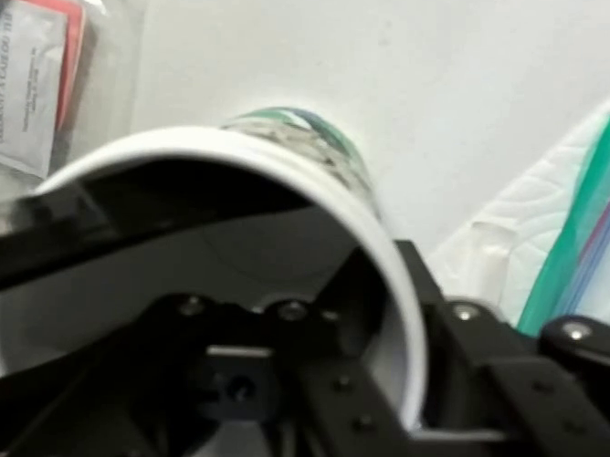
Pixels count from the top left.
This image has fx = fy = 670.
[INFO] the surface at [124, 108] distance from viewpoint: 9.6 inches
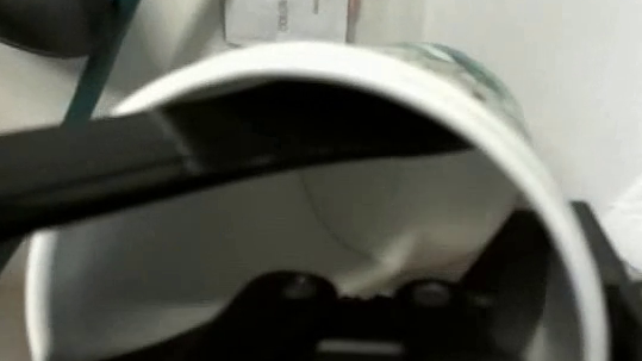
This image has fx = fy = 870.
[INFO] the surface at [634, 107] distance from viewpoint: 12.3 inches
